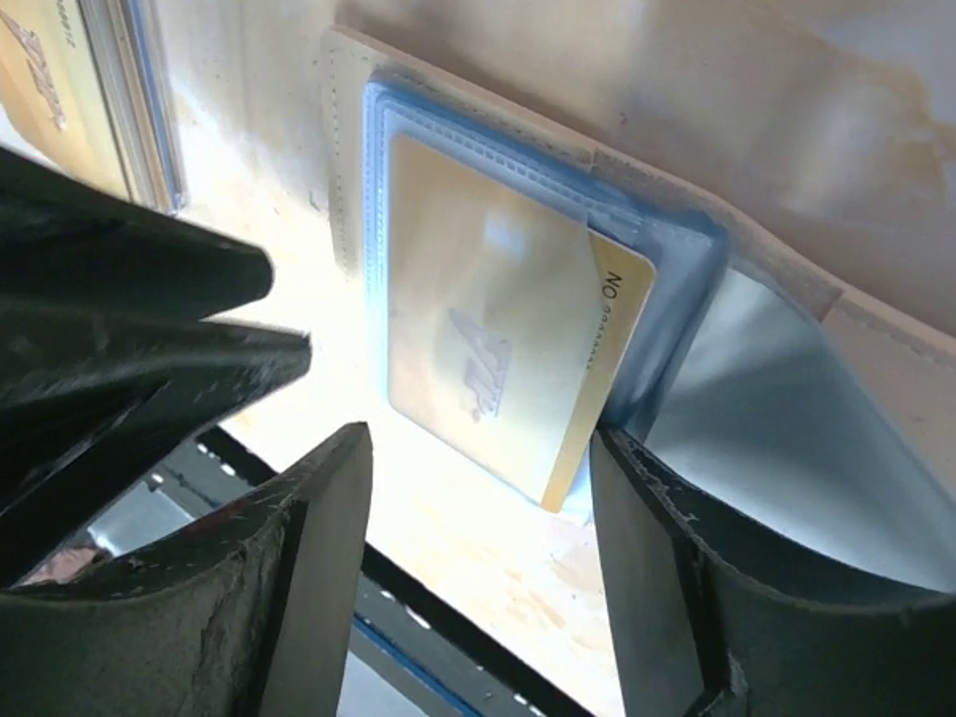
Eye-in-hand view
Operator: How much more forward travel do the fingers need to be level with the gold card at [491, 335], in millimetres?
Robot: 13 millimetres
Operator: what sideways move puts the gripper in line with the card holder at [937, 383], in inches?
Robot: Right: 2.8 inches
